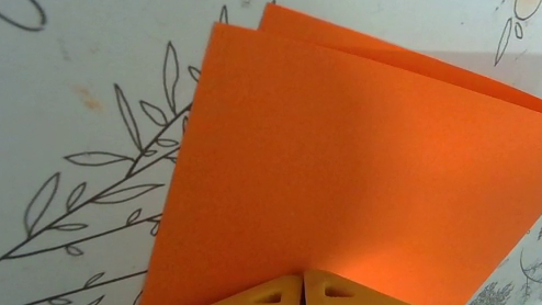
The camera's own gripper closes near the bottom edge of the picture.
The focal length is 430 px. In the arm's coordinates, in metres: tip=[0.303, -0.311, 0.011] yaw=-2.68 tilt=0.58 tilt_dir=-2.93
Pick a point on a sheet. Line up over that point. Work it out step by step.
Sheet: at (364, 166)
Going straight down, the gripper lands at: (298, 289)
Error right in the image: about 0.012 m
Error up in the image: about 0.031 m
Image right, in the arm's axes = (cos(yaw), sin(yaw)) = (cos(-2.68), sin(-2.68)) = (-0.895, -0.445)
Image up, in the arm's axes = (-sin(yaw), cos(yaw)) = (0.445, -0.895)
Move = error right * image right + error up * image up = 0.012 * (-0.895, -0.445) + 0.031 * (0.445, -0.895) = (0.003, -0.033) m
New position = tip + move = (0.303, -0.311) + (0.003, -0.033) = (0.306, -0.344) m
Length of the move = sqrt(0.003^2 + (-0.033)^2) = 0.033 m
Lined up before moving (within 0.02 m)? 0.033 >= 0.02, so no
